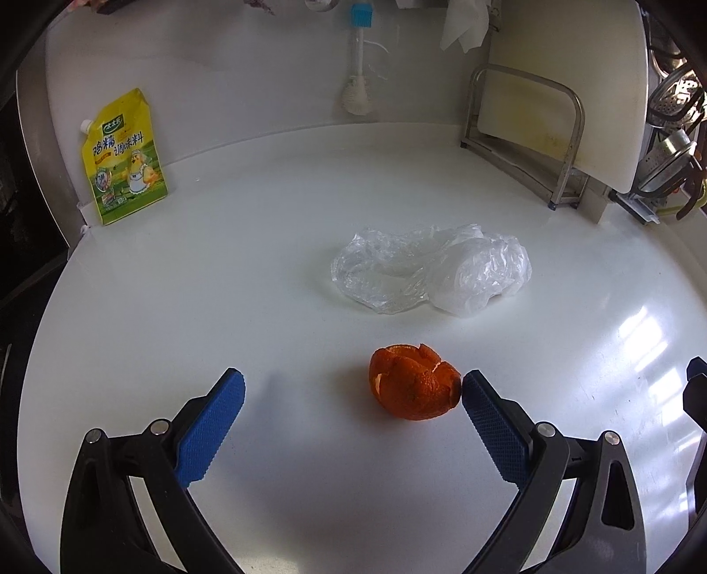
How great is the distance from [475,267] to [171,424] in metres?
0.155

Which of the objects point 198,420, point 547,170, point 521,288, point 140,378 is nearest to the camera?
point 198,420

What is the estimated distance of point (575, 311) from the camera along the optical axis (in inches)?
6.56

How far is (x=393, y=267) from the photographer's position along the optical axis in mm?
179

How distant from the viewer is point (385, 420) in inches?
4.89

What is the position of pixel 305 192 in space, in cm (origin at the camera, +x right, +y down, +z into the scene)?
(-5.2, -11.1, 27.4)

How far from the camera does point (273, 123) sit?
0.310 metres

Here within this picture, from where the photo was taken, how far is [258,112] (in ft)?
0.951

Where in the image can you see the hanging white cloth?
[462,24]

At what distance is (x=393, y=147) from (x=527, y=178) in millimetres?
211

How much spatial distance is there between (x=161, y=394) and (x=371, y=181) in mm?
287

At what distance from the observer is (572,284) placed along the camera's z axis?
0.614ft

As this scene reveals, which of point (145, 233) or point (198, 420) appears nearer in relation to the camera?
point (198, 420)

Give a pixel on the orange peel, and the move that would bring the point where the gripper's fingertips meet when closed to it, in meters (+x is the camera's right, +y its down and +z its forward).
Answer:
[413,387], offset (0.025, 0.003, -0.024)

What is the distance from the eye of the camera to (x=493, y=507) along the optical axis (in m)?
0.089

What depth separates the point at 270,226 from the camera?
0.231 m

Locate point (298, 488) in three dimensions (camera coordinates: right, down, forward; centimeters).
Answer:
(-2.6, 8.9, 10.0)

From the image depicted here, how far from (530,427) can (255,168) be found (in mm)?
398

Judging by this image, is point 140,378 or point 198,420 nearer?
point 198,420

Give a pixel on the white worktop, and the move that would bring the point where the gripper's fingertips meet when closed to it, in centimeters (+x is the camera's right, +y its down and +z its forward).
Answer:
(220, 274), offset (-10.3, -5.2, 6.1)
